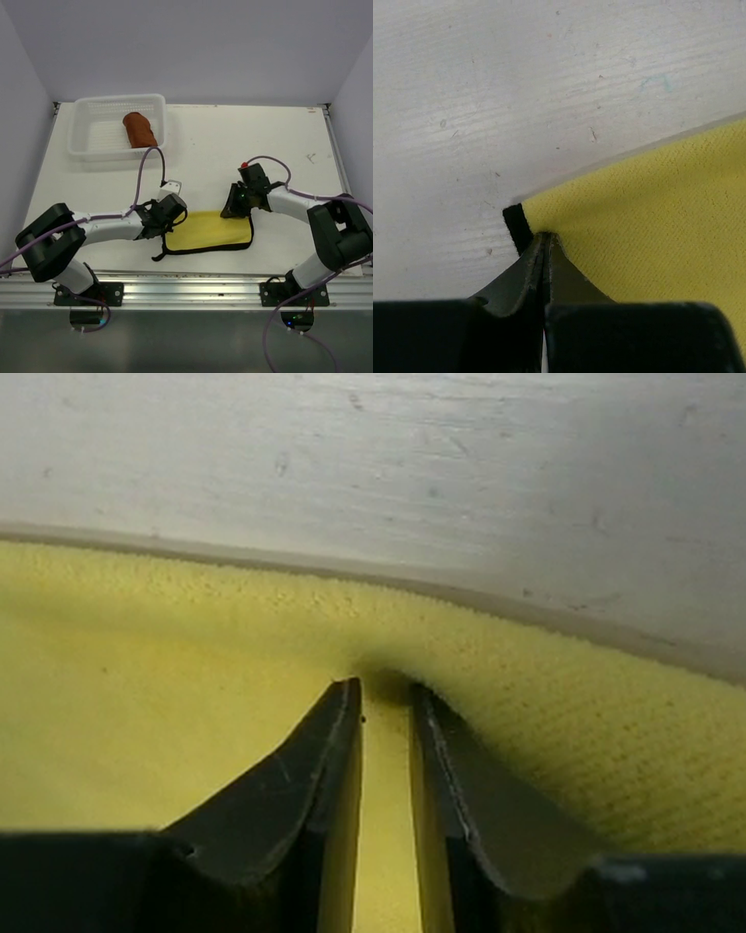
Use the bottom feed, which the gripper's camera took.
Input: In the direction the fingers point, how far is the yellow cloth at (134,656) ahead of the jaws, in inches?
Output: I'd say 1.1 inches.
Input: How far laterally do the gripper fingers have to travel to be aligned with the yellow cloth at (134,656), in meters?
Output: Maybe 0.059 meters to the left.
